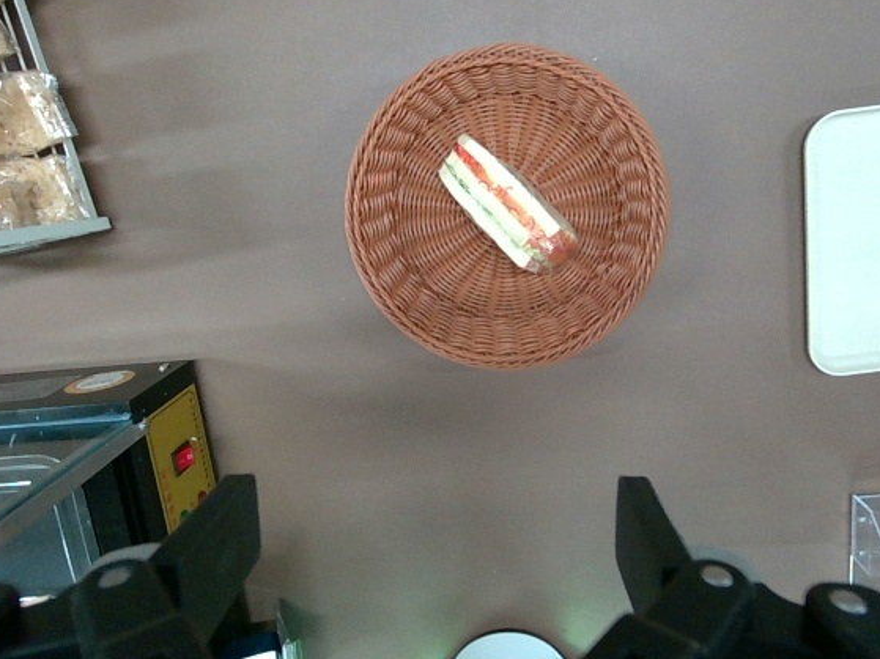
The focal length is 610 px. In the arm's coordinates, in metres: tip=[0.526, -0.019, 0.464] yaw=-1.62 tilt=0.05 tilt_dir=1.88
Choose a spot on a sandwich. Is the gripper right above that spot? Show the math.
Sandwich: pixel (507, 205)
Spot straight below the gripper: (492, 259)
Offset right in the picture ~ 0.016 m
Offset up in the picture ~ 0.058 m
Picture right, in the arm's axes = (cos(yaw), sin(yaw)) = (cos(-1.62), sin(-1.62)) = (-0.049, -0.999)
Picture up, in the arm's axes = (-sin(yaw), cos(yaw)) = (0.999, -0.049)
Move = offset right * picture right + offset up * picture up = 0.016 * (-0.049, -0.999) + 0.058 * (0.999, -0.049) = (0.057, -0.019) m
New position = tip + move = (0.526, -0.019) + (0.057, -0.019) = (0.583, -0.038) m
Distance to move = sqrt(0.057**2 + (-0.019)**2) = 0.060 m
Lined up (within 0.02 m)? 0.060 >= 0.02, so no
